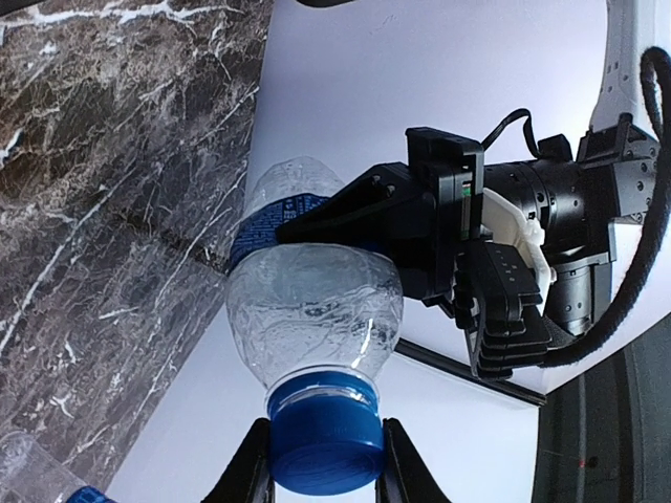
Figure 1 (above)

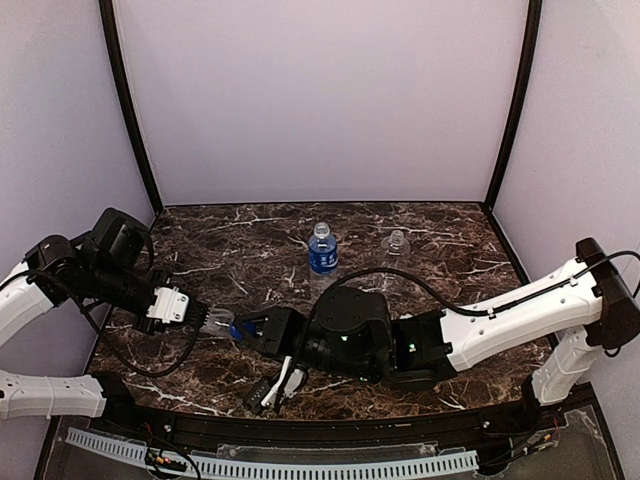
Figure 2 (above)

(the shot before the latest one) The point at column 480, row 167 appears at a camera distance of 156 mm.
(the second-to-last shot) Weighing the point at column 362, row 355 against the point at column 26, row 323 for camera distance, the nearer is the point at column 362, row 355.
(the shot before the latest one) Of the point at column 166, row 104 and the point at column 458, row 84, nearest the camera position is the point at column 166, row 104.
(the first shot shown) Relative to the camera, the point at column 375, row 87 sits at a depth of 487 mm.
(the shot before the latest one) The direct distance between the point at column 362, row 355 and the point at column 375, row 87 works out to 473 mm.
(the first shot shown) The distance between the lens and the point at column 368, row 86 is 489 mm.
